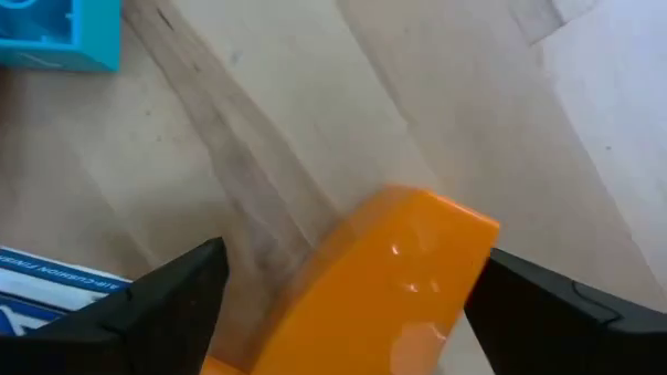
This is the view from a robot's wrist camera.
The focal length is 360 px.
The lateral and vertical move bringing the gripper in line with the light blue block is 8 cm to the left and 6 cm up.
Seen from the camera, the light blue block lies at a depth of 9 cm.
